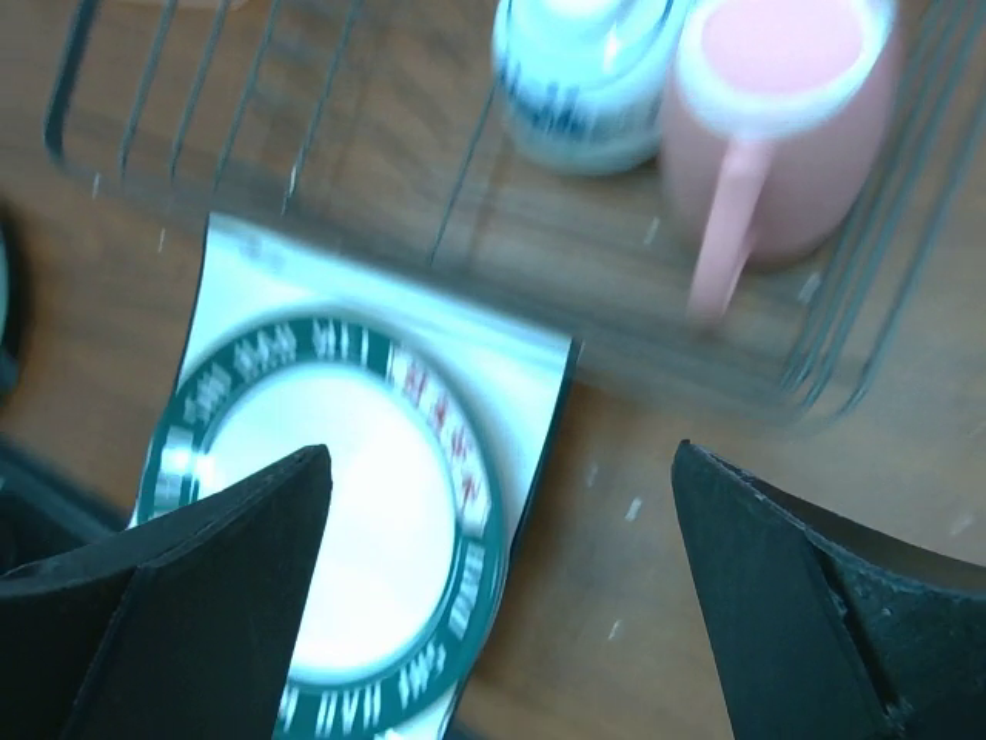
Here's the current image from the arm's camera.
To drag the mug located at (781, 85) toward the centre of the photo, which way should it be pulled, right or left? Left
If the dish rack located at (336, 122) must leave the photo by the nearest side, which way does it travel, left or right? Left
